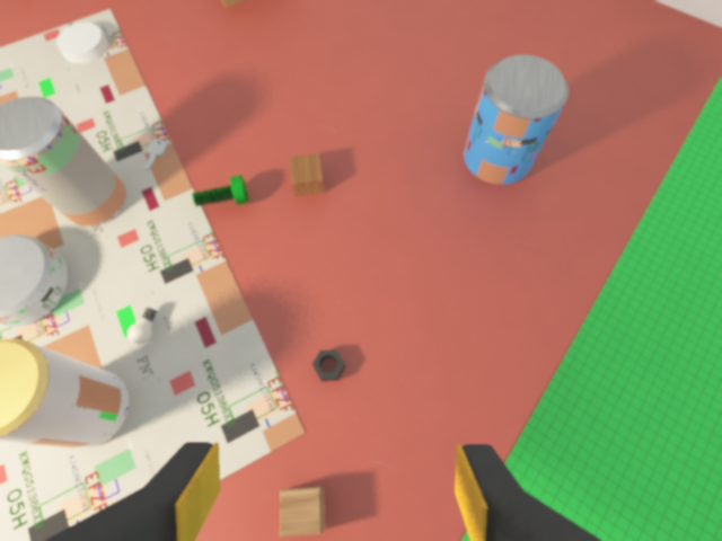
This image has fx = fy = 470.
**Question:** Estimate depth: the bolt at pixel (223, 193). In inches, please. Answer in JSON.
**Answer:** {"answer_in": 18.8}

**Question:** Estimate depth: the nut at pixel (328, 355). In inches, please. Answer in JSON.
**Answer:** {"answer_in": 16.6}

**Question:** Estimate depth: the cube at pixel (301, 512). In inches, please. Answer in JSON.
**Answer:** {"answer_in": 13.9}

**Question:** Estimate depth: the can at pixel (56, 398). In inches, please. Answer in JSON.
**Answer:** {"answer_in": 12.5}

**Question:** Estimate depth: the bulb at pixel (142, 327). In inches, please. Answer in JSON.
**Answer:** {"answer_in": 16.8}

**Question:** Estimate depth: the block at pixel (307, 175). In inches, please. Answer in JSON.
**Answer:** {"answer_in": 18.9}

